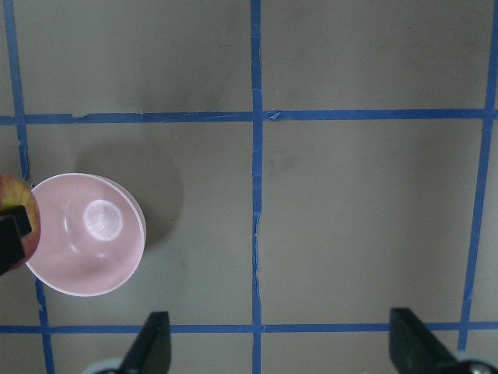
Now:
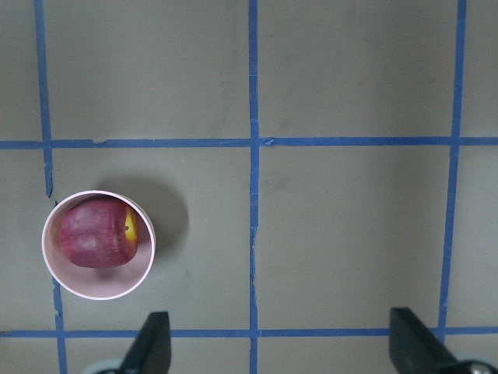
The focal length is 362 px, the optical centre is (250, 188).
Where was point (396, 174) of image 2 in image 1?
[419, 153]
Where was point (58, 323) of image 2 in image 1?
[42, 319]
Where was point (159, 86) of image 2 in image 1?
[146, 50]
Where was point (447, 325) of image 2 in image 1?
[471, 319]
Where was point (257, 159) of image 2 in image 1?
[261, 135]
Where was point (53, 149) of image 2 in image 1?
[27, 126]
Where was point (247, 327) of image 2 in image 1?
[250, 322]
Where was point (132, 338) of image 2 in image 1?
[125, 335]
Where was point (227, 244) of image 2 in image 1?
[227, 232]
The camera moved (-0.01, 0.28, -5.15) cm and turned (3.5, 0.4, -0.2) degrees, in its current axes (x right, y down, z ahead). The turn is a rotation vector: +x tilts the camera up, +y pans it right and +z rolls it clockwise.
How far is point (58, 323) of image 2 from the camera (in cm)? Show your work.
In image 1: (42, 319)
Lens distortion: small
Without the rotation = (42, 319) rotated by (-3.5, -0.4, 0.2) degrees = (33, 344)
Shift in x = 33 - 58 = -25 px
Pixels from centre = 33 - 250 = -217 px
Depth = (focal length * move right - pixels from centre * move ahead) / shift = (362 * (-0.01) - (-217) * (-5.15)) / (-25) = (-3.62 - 1117.55) / (-25) = -1121.17 / (-25) = 44.8 cm
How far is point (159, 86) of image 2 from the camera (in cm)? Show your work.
In image 1: (146, 50)
Lens distortion: small
Without the rotation = (146, 50) rotated by (-3.5, -0.4, 0.2) degrees = (146, 74)
Shift in x = 146 - 159 = -13 px
Pixels from centre = 146 - 250 = -104 px
Depth = (focal length * move right - pixels from centre * move ahead) / shift = (362 * (-0.01) - (-104) * (-5.15)) / (-13) = (-3.62 - 535.6) / (-13) = -539.22 / (-13) = 41.5 cm
